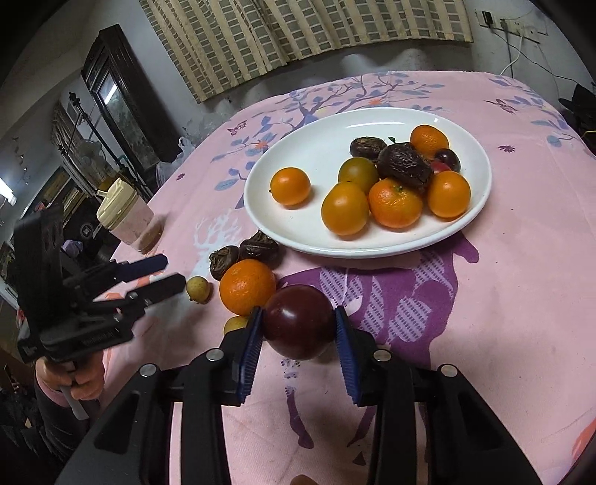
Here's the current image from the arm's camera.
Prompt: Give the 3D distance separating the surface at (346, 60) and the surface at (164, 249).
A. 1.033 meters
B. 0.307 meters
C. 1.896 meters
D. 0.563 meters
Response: A

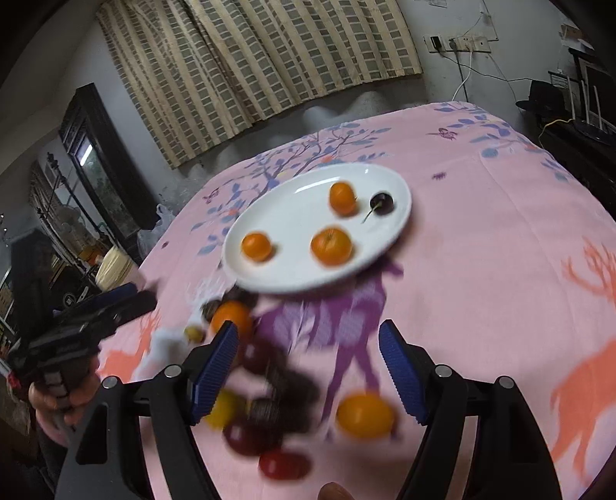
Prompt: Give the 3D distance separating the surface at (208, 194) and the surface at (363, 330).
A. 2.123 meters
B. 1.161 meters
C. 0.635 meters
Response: C

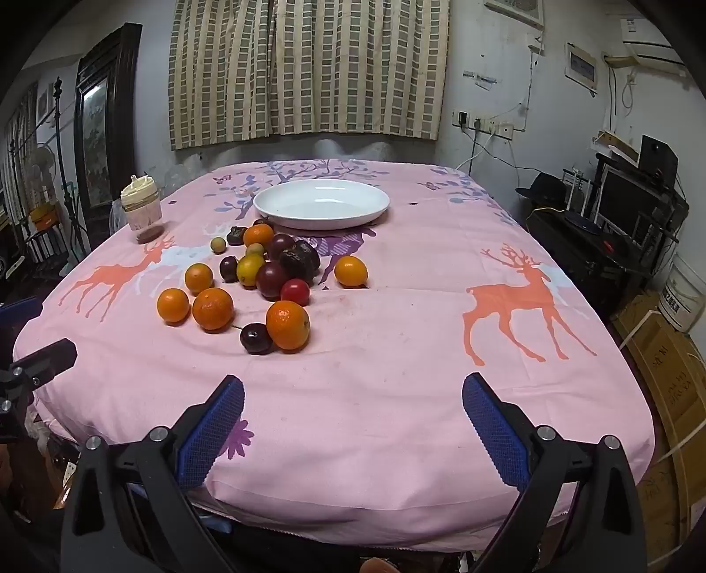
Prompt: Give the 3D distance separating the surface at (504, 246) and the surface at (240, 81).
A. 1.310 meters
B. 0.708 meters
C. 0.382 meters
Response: A

